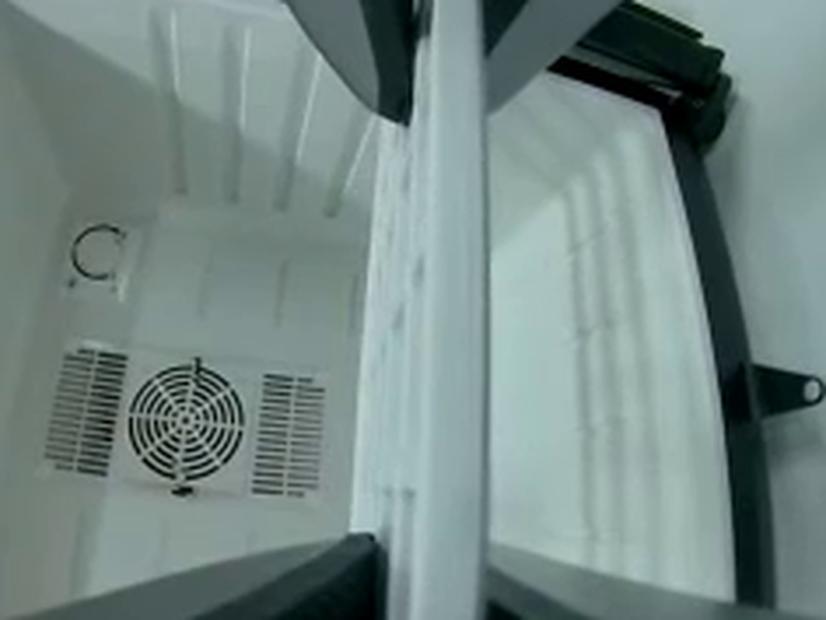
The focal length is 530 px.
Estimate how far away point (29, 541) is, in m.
0.313
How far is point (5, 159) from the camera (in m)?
0.309
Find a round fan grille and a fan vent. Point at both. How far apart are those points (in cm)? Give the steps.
Round fan grille: at (183, 418), depth ≈ 37.4 cm
Fan vent: at (82, 425), depth ≈ 35.2 cm
Offset across the image ≈ 7.3 cm
Depth offset = 37.4 − 35.2 = 2.2 cm
Straight-line distance = √(offset across the image² + depth offset²) = √(7.3² + 2.2²) = 7.6 cm
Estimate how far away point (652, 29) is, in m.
0.299
